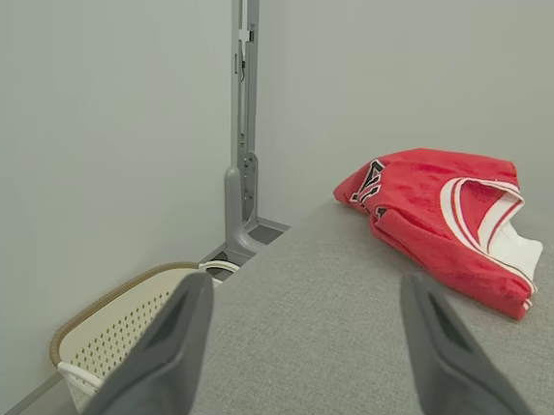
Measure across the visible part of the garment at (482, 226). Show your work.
True span ≈ 18.0 cm
Opposite edges: (383, 156), (536, 265)
Span in pixels = √((536 − 383)² + (265 − 156)²) = 188 px
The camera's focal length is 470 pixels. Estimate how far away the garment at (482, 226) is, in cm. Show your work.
Distance from the camera = focal length × true span / span in pixels = 470 × 18.0 / 188 = 45.0 cm
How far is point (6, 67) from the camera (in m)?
0.49
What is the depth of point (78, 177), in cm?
62.0
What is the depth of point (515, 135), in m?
0.81
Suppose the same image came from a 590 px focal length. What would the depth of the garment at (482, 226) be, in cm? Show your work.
Distance from the camera = focal length × true span / span in pixels = 590 × 18.0 / 188 = 56.5 cm
